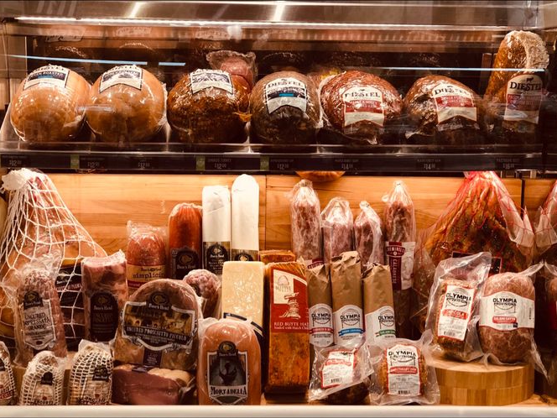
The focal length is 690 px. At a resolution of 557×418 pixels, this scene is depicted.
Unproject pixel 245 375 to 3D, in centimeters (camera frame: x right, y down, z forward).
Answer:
(-10, 48, 201)

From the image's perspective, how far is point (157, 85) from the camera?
7.03ft

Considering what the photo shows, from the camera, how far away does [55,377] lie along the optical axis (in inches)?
78.9

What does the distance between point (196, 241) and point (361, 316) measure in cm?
64

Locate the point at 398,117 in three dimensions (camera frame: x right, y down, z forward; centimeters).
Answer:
(37, -28, 214)

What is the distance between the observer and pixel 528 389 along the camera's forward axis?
88.8 inches

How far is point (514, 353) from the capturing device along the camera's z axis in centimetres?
222

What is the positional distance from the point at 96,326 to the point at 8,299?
1.12 feet

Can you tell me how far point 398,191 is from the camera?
2558 mm

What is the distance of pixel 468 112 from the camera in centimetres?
211

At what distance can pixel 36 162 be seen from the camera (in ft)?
6.59

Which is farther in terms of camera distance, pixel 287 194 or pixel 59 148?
pixel 287 194

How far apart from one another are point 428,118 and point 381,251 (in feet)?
1.92

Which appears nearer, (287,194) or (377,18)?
(377,18)

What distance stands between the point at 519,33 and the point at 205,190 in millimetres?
1191

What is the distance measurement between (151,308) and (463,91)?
118cm

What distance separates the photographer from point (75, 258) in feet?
7.91

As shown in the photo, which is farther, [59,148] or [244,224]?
[244,224]

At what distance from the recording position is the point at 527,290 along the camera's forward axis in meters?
2.23

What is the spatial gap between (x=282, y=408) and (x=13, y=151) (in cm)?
107

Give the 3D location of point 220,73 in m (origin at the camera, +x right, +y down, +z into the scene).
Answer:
(-0.18, -0.42, 2.14)
